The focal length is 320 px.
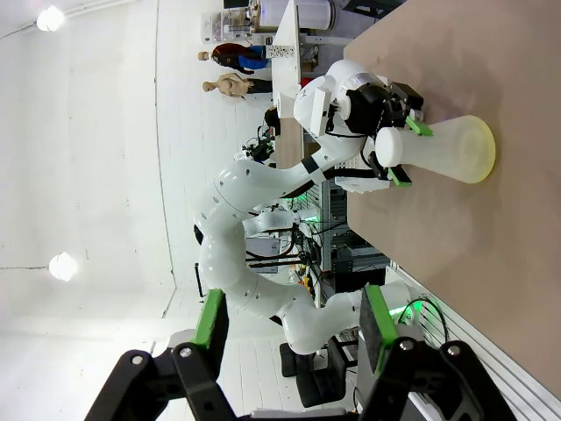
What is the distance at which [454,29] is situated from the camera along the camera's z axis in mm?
412

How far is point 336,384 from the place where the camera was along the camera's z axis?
91.16 inches

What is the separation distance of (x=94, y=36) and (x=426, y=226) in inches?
201.43

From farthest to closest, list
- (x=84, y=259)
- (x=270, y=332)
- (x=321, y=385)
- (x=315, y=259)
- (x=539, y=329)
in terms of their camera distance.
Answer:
(x=84, y=259)
(x=270, y=332)
(x=321, y=385)
(x=315, y=259)
(x=539, y=329)

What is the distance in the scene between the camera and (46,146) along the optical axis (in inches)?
151.66

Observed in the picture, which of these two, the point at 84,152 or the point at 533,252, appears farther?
the point at 84,152

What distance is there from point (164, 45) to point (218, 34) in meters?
0.802

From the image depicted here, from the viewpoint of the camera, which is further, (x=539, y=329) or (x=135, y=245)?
(x=135, y=245)

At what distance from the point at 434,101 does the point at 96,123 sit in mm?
4709

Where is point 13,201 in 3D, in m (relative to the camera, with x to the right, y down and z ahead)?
(-4.359, -0.237, 3.844)

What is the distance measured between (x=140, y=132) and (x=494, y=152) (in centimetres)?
456.2

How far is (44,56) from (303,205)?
4.689m

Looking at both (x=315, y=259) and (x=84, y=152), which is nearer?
(x=315, y=259)

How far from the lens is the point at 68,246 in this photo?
4.278 meters

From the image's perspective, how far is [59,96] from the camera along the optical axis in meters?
3.725

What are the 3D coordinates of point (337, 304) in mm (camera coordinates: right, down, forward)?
(159, 252, 869)

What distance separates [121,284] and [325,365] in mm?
3480

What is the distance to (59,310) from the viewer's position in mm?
3860

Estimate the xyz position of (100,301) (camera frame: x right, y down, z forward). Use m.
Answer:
(-2.801, 1.318, 4.242)

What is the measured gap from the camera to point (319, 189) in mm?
1915

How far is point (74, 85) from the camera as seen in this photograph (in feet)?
12.296

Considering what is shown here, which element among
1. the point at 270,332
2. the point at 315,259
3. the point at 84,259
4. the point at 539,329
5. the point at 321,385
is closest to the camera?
the point at 539,329

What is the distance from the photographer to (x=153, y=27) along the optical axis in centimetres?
379.7
